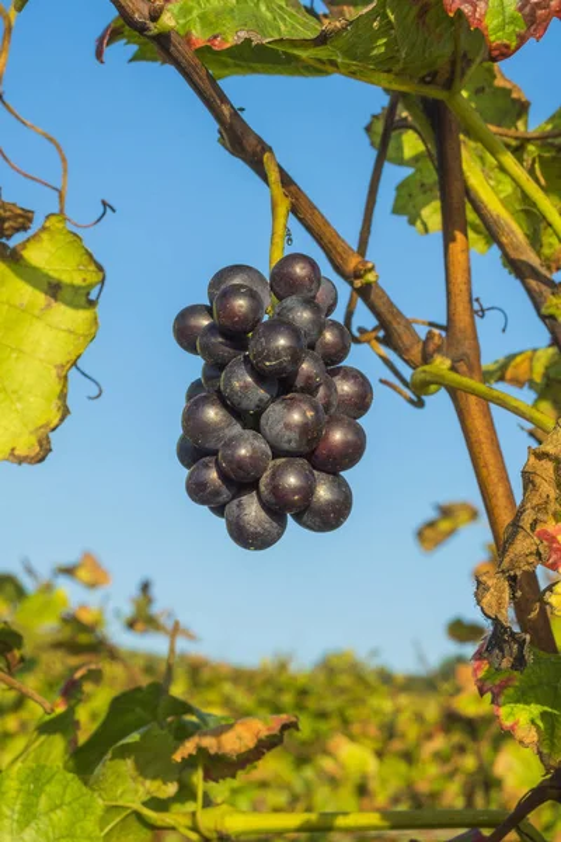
Q1. What's the length of the vector from the brown vine branch at [470, 368] to the single round grape at [253, 522] (cm)? Say it as you would aloud.
A1. Nine centimetres

Q2. Estimate how far from the lens the grape stem at [477, 390] is. Measure in cm. Say it as you would aloud.
A2. Forty-three centimetres

Q3. does the single round grape at [253, 522] exceed 17 centimetres in distance from the camera
Answer yes or no.
A3. Yes

Q4. Where along the depth axis is the bunch of grapes, counting from the camera (cm)? Say it as you would aloud.
A4. Forty-two centimetres

